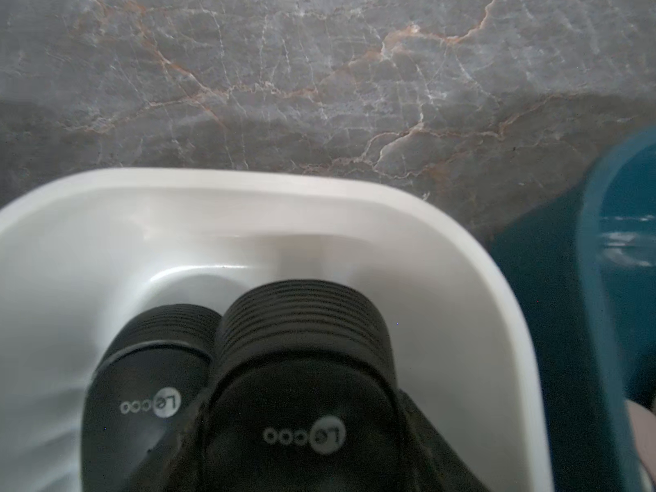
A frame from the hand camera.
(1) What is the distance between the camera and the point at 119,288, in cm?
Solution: Approx. 11 cm
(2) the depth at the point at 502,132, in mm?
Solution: Approx. 172 mm
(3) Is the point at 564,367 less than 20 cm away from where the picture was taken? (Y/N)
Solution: Y
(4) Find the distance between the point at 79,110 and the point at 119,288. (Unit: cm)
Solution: Approx. 11 cm
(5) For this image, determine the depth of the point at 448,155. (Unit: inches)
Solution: Approx. 7 in
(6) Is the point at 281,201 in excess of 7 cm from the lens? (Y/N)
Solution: Y
